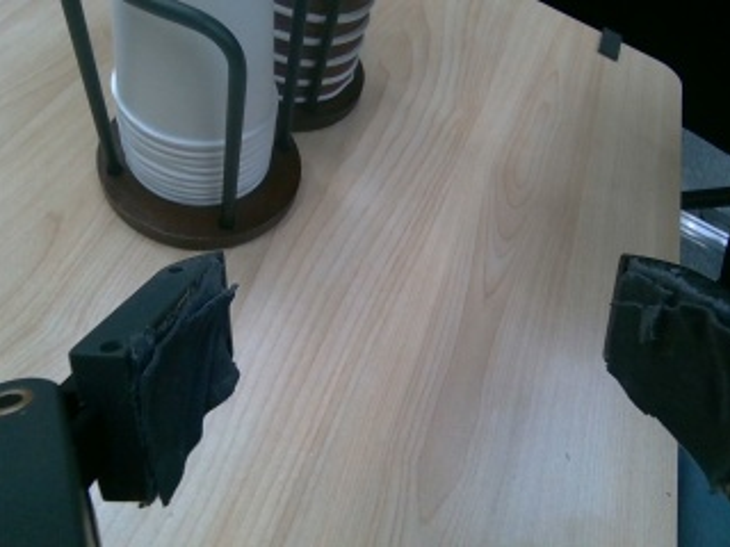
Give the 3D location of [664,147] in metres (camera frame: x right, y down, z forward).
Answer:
(0.253, -0.107, 0.413)

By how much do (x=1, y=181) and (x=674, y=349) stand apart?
29.5 cm

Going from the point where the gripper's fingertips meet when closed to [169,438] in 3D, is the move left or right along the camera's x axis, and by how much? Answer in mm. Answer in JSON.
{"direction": "left", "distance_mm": 40}

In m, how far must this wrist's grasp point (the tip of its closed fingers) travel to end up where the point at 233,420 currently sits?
0.140

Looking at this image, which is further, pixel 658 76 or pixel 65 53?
pixel 658 76

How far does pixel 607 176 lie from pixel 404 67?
0.577 feet

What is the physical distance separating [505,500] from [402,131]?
0.237 m

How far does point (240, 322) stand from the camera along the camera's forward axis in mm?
244

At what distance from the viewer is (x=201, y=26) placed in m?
0.157

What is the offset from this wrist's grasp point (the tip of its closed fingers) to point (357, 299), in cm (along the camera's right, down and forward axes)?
(-1.5, 0.7, 15.3)

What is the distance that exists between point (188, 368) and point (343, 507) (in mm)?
161

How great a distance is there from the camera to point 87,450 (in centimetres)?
6.6

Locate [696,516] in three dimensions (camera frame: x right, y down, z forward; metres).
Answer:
(0.172, 0.126, 0.252)

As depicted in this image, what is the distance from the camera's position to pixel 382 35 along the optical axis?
39.1 centimetres

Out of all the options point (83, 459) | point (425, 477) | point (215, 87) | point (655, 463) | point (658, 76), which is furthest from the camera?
point (658, 76)

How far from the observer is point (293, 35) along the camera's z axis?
0.751 feet

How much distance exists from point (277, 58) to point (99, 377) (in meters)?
0.248

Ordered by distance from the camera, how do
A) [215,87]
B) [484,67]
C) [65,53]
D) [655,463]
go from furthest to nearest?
[484,67] > [65,53] > [655,463] > [215,87]

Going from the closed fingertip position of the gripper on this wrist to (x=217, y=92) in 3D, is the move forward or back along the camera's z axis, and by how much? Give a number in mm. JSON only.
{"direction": "forward", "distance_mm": 90}

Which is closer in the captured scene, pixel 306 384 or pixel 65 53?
pixel 306 384

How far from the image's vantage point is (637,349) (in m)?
0.087

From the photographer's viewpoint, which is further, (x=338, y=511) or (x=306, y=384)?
(x=306, y=384)

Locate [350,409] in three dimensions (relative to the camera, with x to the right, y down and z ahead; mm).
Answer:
(-7, 65, 236)

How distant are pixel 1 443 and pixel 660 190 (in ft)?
1.418

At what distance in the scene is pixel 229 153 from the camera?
0.206 m

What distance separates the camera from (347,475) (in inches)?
8.69

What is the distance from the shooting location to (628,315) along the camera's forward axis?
0.089 meters
